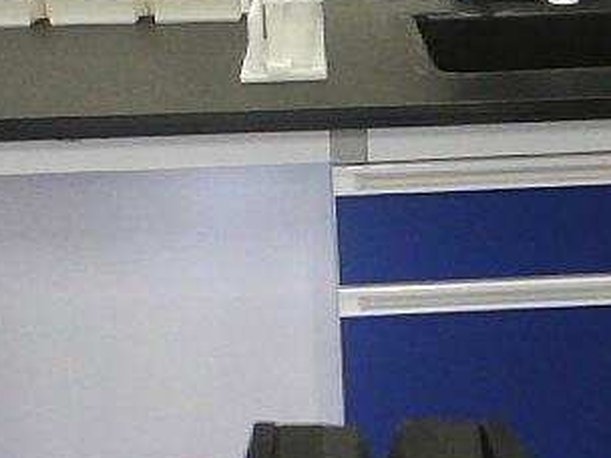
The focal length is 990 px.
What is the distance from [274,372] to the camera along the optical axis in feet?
5.01

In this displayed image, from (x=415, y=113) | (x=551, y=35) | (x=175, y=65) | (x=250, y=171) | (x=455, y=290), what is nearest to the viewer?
(x=415, y=113)

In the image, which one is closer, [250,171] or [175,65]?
[175,65]

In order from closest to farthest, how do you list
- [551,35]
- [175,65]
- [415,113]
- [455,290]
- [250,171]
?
1. [415,113]
2. [455,290]
3. [175,65]
4. [250,171]
5. [551,35]

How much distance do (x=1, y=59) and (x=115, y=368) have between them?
49.1 centimetres

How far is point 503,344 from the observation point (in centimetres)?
112.8

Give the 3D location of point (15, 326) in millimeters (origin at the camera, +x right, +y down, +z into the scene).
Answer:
(-426, 144, 1508)

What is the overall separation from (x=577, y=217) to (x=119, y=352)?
0.75 m

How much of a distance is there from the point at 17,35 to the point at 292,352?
0.61 metres

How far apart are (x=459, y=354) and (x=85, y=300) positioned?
2.015 ft

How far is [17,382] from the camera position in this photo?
1.54 metres

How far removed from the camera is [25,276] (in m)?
1.48

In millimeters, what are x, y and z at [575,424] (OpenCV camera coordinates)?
(319, 232, 1160)

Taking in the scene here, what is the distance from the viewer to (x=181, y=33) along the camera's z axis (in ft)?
4.78

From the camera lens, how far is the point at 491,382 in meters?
1.14

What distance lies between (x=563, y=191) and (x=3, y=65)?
2.332ft

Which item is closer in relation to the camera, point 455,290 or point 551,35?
point 455,290

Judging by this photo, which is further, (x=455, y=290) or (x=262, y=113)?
(x=455, y=290)

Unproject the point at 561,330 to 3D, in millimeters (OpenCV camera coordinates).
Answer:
(293, 116, 1121)

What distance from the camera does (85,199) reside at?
4.697 ft

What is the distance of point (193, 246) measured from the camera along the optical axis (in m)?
1.45

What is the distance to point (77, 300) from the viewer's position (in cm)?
149.0

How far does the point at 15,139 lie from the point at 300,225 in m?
0.50
